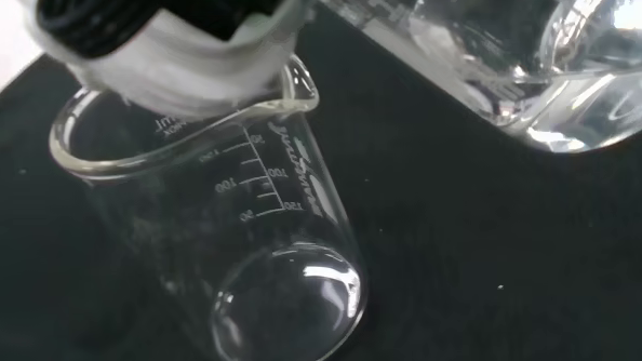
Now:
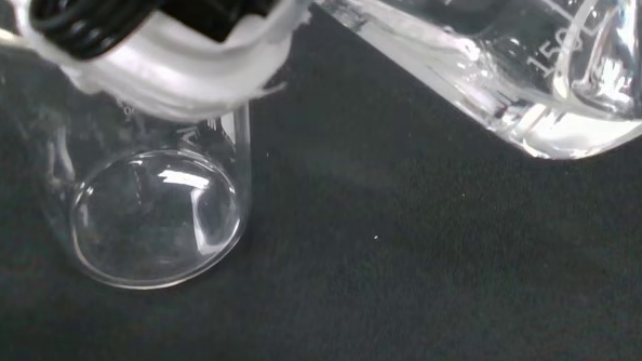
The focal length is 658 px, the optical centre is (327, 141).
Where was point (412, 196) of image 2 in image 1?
[532, 239]
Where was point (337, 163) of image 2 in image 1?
[450, 224]
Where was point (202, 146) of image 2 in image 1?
[315, 235]
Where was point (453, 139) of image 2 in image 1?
[567, 174]
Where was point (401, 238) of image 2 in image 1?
[527, 284]
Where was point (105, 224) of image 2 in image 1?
[243, 325]
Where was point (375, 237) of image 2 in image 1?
[499, 287]
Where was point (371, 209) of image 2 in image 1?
[491, 261]
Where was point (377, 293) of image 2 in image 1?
[510, 344]
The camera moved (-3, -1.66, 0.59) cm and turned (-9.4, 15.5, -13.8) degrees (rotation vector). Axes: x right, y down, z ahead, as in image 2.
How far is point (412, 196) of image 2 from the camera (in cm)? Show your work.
Same point in image 1: (532, 239)
Lens distortion: small
Without the rotation = (532, 239) rotated by (9.4, -15.5, 13.8) degrees = (333, 152)
Disparity in x = 333 - 412 = -79 px
Pixels from centre = 333 - 327 = 6 px
Depth = (focal length * move right - pixels from centre * move ahead) / disparity = (658 * (-3) - 6 * 0.59) / (-79) = (-1974 - 3.54) / (-79) = -1977.54 / (-79) = 25.0 cm
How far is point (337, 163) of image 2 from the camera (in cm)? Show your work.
Same point in image 1: (450, 224)
Lens distortion: small
Without the rotation = (450, 224) rotated by (9.4, -15.5, 13.8) degrees = (262, 121)
Disparity in x = 262 - 337 = -75 px
Pixels from centre = 262 - 327 = -65 px
Depth = (focal length * move right - pixels from centre * move ahead) / disparity = (658 * (-3) - (-65) * 0.59) / (-75) = (-1974 - (-38.35)) / (-75) = -1935.65 / (-75) = 25.8 cm
